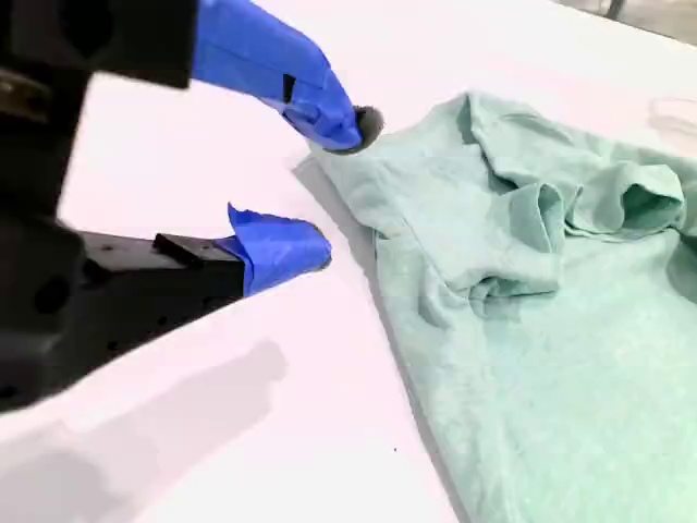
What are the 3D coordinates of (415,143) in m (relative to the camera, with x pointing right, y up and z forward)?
(0.023, 0.066, 0.259)

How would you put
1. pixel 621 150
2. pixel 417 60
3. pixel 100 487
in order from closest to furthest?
pixel 100 487, pixel 621 150, pixel 417 60

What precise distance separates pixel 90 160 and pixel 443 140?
18.2cm

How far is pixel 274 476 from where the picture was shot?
133mm

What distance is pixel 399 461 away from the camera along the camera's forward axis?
0.139 m

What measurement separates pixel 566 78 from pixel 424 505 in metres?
0.351

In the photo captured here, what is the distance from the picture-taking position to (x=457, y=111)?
0.277 m

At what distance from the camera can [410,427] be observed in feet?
0.483

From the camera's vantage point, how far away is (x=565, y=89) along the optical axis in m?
0.350

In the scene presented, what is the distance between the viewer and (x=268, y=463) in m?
0.135

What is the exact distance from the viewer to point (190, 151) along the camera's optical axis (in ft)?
0.822

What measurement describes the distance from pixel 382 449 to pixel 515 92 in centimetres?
29.4

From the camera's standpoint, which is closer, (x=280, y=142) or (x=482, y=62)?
(x=280, y=142)

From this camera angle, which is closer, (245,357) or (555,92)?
(245,357)

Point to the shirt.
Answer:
[534, 306]

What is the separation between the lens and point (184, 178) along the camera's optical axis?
232 millimetres

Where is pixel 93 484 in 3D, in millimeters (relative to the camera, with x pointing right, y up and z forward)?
(-74, -68, 128)
